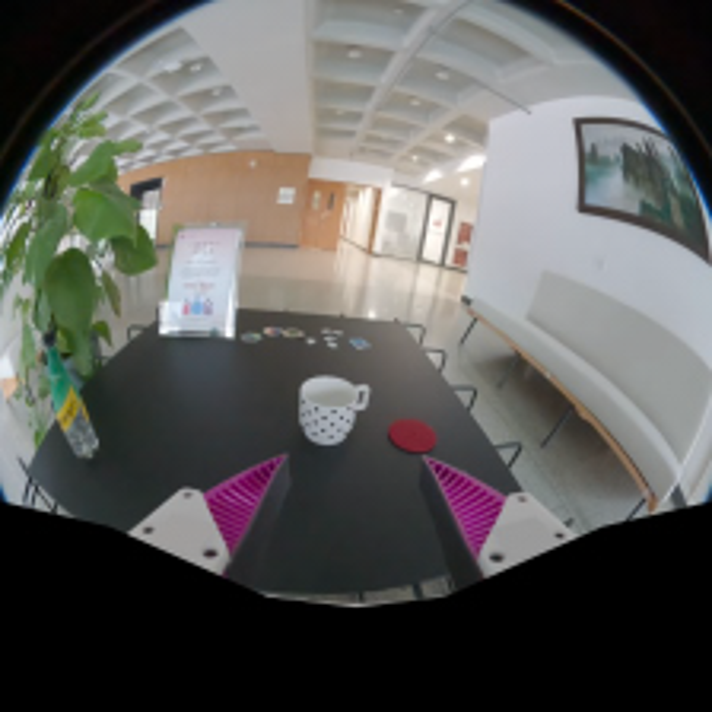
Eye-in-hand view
Q: the depth at the dark table seen at [192, 398]? Use inches.
A: Approximately 18.2 inches
Q: What distance is there between the small red disc seen at [414, 437] and the dark table seen at [192, 398]? Use inches.
A: Approximately 16.7 inches
Q: What is the Euclidean distance between the surface at [338, 341] and the chair seen at [580, 367]? Use inches.
A: Approximately 45.5 inches
Q: Is the small red disc seen at [414, 437] more distant from the camera than 40 inches? Reply YES or NO.
A: NO
